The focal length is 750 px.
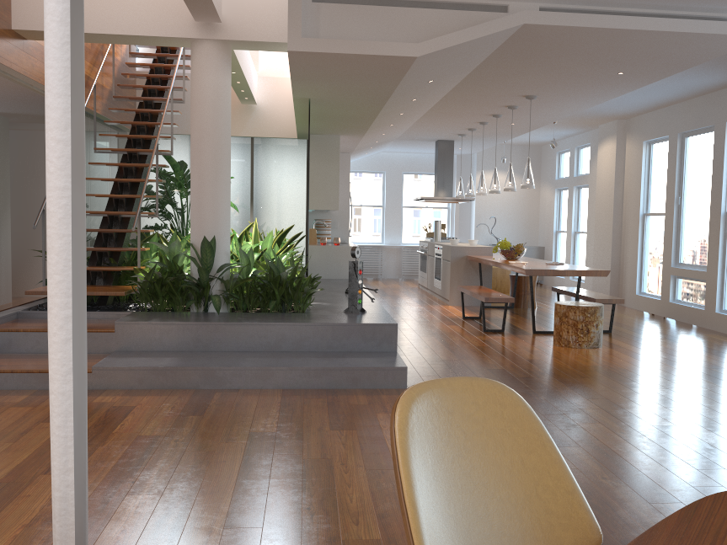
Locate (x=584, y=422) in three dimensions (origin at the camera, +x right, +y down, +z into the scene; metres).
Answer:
(1.29, 0.88, 4.32)

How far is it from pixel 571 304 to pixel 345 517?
4.66m

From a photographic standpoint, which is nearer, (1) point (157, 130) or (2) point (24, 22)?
(2) point (24, 22)

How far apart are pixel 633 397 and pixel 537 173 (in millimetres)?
10262

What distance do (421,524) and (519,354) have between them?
5082 millimetres

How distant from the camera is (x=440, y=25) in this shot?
521cm

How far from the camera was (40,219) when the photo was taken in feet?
34.2

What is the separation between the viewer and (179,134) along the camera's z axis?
33.8ft

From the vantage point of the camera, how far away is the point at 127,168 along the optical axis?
7959mm

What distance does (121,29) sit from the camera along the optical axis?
6.00 metres

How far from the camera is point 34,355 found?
5465 mm

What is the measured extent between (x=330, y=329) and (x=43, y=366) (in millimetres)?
1991

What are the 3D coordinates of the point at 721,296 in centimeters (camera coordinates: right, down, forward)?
(403, 27, 828)

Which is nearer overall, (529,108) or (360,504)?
(360,504)

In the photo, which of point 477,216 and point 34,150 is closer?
point 34,150

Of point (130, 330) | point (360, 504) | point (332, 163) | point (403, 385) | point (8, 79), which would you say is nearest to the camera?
point (360, 504)

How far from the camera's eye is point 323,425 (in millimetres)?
4177

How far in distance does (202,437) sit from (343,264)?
20.2ft

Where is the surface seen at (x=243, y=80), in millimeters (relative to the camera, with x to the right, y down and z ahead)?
(-1353, -2176, 8538)

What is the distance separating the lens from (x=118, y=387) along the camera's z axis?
16.4 ft

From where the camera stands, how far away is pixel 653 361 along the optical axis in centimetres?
631

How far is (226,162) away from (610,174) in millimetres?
6799

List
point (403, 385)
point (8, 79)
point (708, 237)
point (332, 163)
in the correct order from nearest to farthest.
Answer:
point (403, 385), point (8, 79), point (708, 237), point (332, 163)
